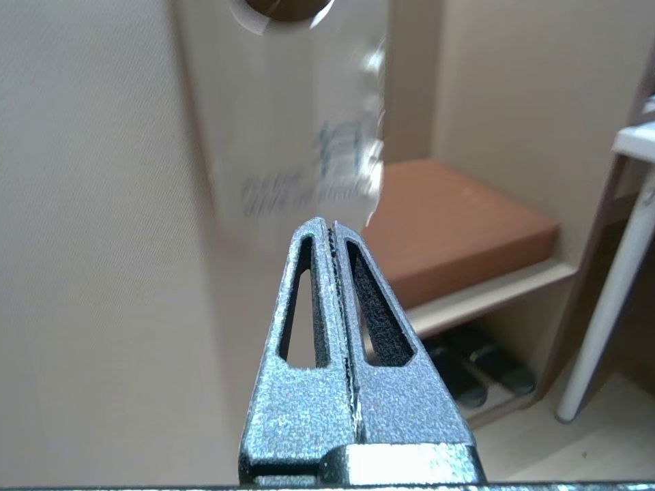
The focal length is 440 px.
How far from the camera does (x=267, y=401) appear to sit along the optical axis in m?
0.067

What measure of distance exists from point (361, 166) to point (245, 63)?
3.20 inches

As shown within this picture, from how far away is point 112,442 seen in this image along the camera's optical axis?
12.74 inches

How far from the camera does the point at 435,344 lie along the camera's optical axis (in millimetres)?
1161

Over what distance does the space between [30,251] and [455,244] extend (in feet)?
2.388

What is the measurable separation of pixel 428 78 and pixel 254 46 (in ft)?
3.318

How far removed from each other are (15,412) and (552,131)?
3.098 feet

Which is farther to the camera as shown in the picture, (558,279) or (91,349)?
(558,279)

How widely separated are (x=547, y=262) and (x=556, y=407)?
40.8cm

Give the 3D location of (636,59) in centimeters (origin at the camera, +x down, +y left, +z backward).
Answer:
(-29.0, -47.9, -73.3)

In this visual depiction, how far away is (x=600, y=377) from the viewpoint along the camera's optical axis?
3.927 feet

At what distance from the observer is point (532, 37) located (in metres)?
0.871

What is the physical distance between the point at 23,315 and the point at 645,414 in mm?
1322

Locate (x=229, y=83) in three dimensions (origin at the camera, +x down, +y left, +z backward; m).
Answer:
(-0.071, 0.043, -0.191)

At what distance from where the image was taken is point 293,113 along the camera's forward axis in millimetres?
209

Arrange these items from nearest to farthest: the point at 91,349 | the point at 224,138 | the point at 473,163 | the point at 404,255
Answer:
the point at 224,138 → the point at 91,349 → the point at 404,255 → the point at 473,163

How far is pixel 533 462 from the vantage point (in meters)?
0.999

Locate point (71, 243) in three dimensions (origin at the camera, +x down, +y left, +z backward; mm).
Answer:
(-1, 150, -246)

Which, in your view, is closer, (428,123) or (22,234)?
(22,234)

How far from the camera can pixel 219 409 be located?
13.95 inches

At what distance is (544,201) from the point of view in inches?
37.17

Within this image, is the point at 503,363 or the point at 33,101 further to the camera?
the point at 503,363

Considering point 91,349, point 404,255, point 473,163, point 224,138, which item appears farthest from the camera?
point 473,163
